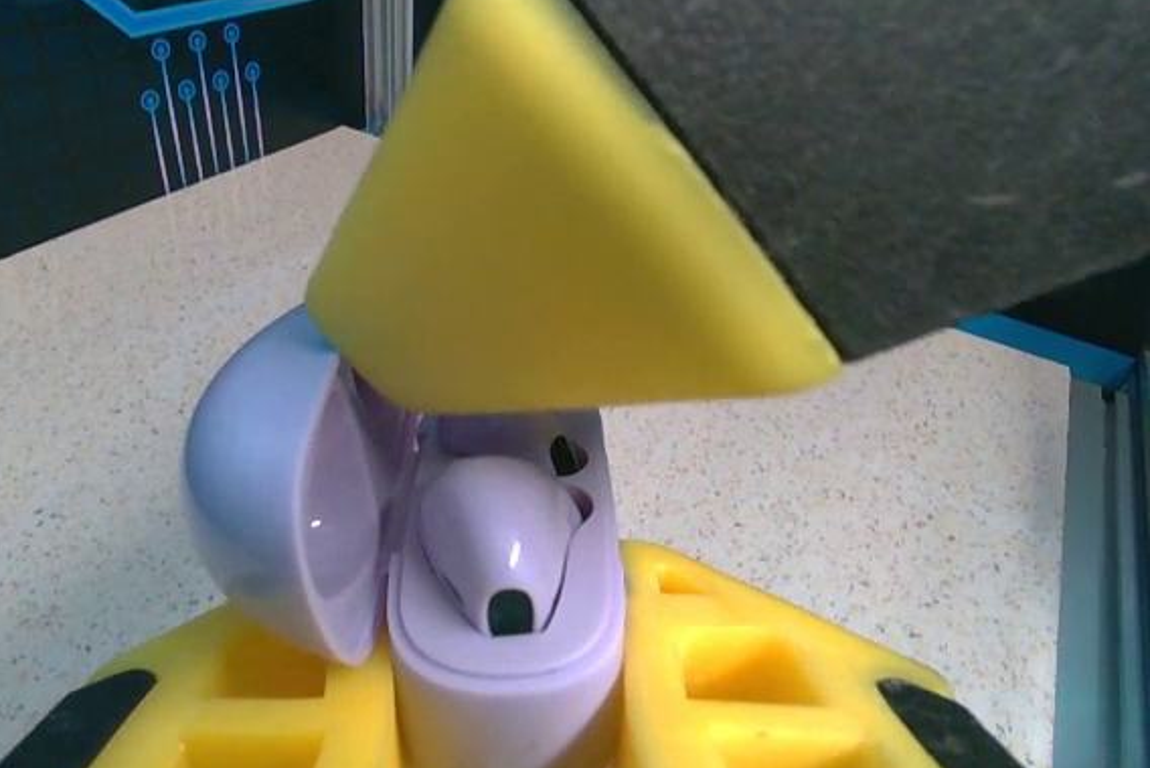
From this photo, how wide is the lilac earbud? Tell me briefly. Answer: The span of the lilac earbud from edge to edge is 1.3 centimetres.
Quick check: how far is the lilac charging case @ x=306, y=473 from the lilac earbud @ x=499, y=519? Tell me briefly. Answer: Going straight from the lilac charging case @ x=306, y=473 to the lilac earbud @ x=499, y=519 covers 1.6 centimetres.
